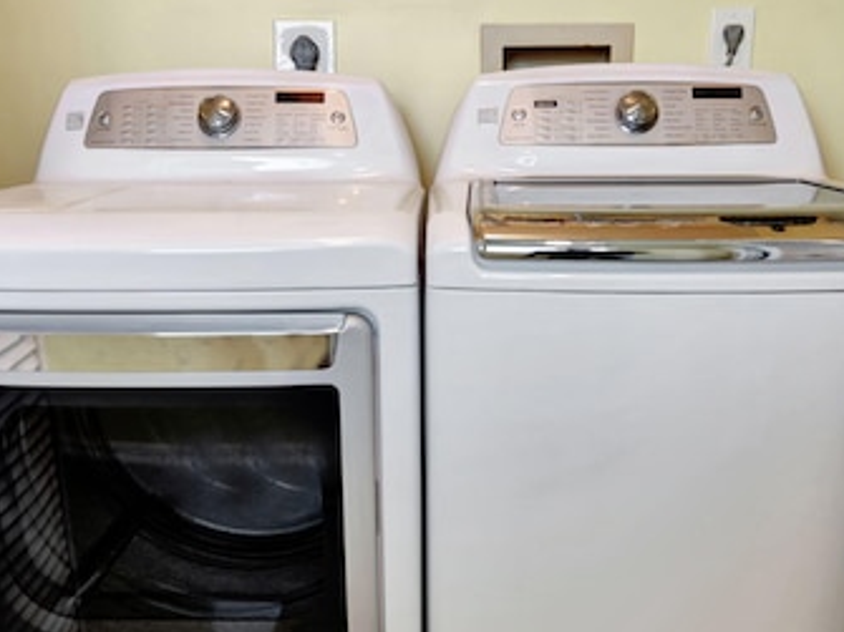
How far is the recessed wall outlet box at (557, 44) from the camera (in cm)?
159.5
